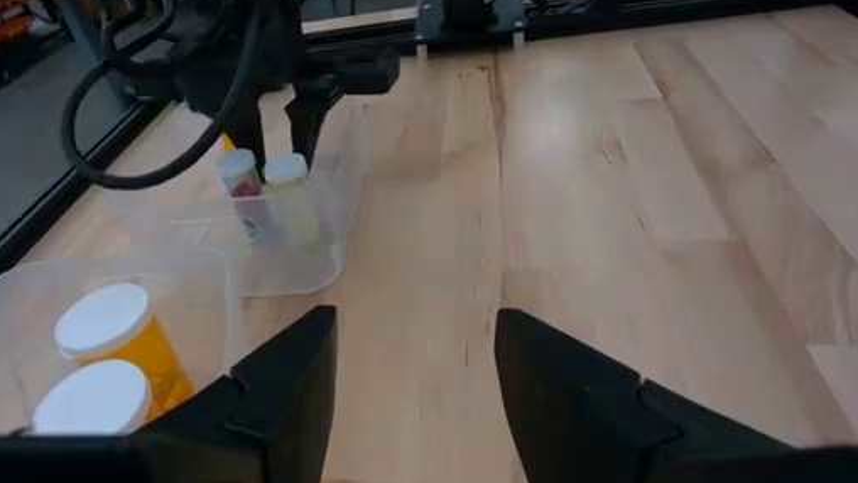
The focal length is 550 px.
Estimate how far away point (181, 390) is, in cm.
30.1
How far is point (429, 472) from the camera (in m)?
0.254
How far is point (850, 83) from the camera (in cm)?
42.7
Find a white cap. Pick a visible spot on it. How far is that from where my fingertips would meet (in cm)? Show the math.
Where the fingertips would meet: pixel (427, 339), depth ≈ 11.0 cm
White cap: pixel (97, 404), depth ≈ 22.6 cm
Forward = object depth − fingertip depth = 22.6 − 11.0 = 11.6 cm
Right of the fingertips ≈ -12.6 cm
Down from the fingertips ≈ 4.8 cm
Distance = √(forward² + right² + down²) = √(11.6² + (-12.6)² + 4.8²) = 17.8 cm
